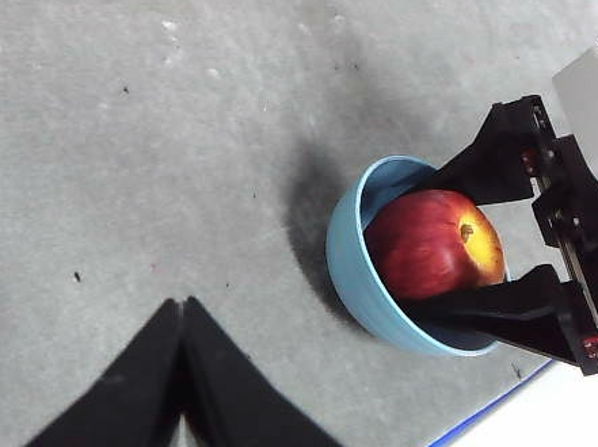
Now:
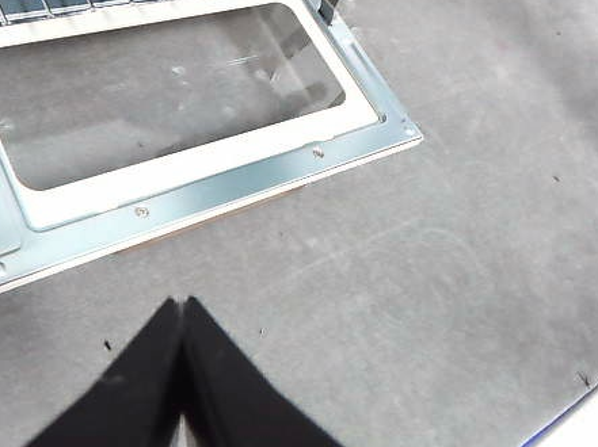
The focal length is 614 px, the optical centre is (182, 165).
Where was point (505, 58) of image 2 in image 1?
[469, 71]
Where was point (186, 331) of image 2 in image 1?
on the gripper
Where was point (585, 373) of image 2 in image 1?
[517, 365]
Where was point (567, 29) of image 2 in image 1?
[525, 55]
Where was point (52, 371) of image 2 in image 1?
[18, 294]
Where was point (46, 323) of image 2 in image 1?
[17, 245]
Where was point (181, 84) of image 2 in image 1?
[171, 38]
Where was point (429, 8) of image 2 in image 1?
[406, 12]
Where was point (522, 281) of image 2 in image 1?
hidden
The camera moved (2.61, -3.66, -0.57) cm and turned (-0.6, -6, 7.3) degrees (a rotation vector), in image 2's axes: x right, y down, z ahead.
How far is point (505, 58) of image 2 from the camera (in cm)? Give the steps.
Same point in image 1: (469, 71)
Lens distortion: small
With the camera's turn undone = (469, 71) rotated by (0.6, 6, -7.3) degrees = (536, 17)
Disparity in y = 17 − 58 = -41 px
Pixels from centre = 17 − 165 = -148 px
Depth = (focal length × move down − pixels from centre × move ahead) / disparity = (614 × (-3.66) − (-148) × (-0.57)) / (-41) = (-2247.24 − 84.36) / (-41) = -2331.6 / (-41) = 56.9 cm
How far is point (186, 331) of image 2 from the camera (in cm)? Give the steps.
Same point in image 1: it moves with the camera, so can't triangulate
Estimated depth ≈ 10.4 cm
